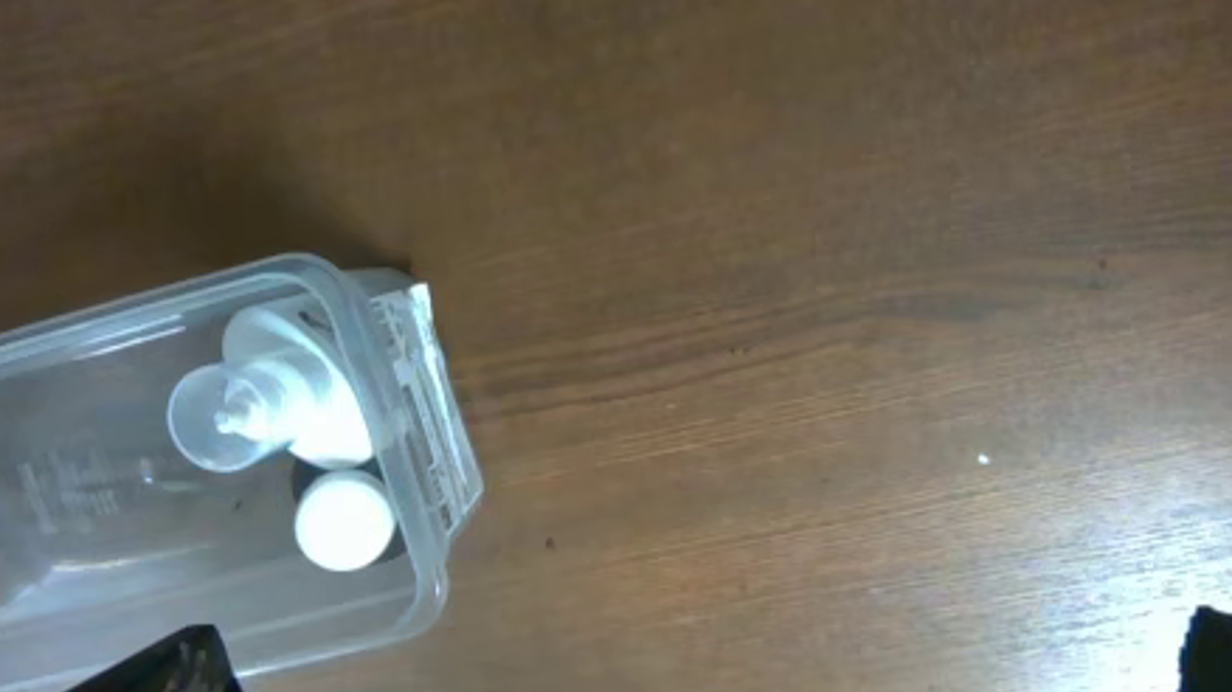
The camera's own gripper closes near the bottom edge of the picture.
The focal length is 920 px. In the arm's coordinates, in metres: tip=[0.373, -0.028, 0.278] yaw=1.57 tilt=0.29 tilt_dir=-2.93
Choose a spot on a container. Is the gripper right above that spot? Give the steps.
Container: pixel (15, 533)
Going straight down, the gripper lands at: (719, 327)
Error right in the image ~ -0.324 m
Error up in the image ~ -0.102 m
Image right, in the arm's axes = (cos(yaw), sin(yaw)) = (cos(1.57), sin(1.57)) = (0.001, 1.000)
Image up, in the arm's axes = (-sin(yaw), cos(yaw)) = (-1.000, 0.001)
Move = error right * image right + error up * image up = -0.324 * (0.001, 1.000) + (-0.102) * (-1.000, 0.001) = (0.102, -0.324) m
Goal = tip + move = (0.373, -0.028) + (0.102, -0.324) = (0.475, -0.352) m
Length of the move = sqrt(0.102**2 + (-0.324)**2) = 0.340 m
Lined up (within 0.02 m)? 0.340 >= 0.02, so no
